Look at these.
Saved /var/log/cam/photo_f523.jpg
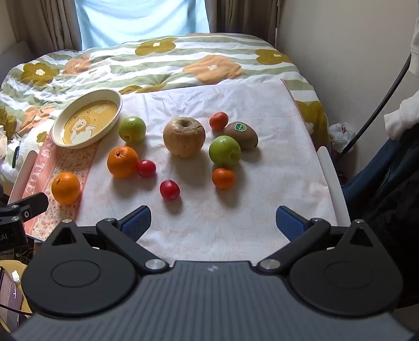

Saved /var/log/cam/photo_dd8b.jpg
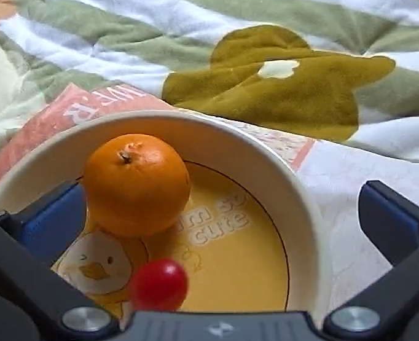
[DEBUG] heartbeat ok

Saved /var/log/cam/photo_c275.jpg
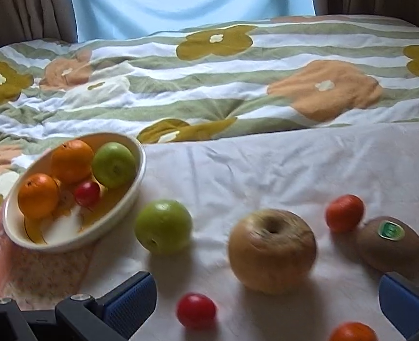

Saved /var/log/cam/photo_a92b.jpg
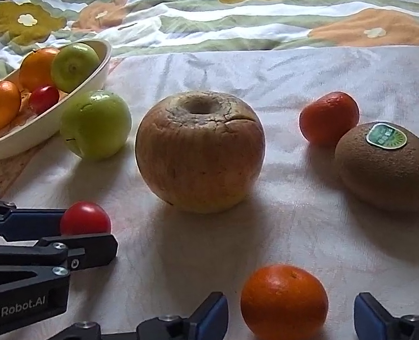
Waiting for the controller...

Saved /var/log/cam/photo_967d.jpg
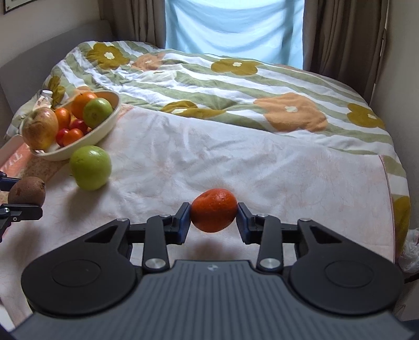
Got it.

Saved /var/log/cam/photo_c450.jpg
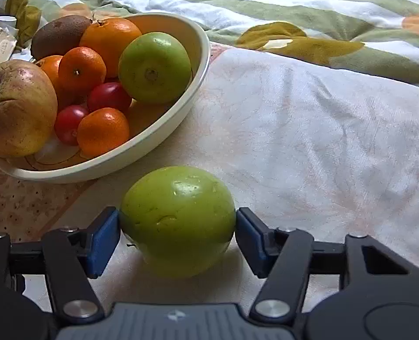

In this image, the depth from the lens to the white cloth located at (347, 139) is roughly 19.4 cm.
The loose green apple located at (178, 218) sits 12.1 cm from the camera.
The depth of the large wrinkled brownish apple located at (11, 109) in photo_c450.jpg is 17.7 cm.
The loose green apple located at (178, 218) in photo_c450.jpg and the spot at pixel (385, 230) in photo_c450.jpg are 11.2 cm apart.
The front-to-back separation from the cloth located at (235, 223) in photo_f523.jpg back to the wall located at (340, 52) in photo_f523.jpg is 40.4 cm.
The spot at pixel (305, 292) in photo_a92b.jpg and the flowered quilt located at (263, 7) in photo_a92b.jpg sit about 96.0 cm from each other.
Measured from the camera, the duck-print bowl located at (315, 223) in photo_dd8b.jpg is 23.5 cm away.
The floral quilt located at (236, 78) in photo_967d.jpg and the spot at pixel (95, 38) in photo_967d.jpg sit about 128.5 cm from each other.
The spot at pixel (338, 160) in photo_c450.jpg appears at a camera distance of 18.7 cm.
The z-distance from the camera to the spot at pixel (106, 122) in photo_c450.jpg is 20.2 cm.
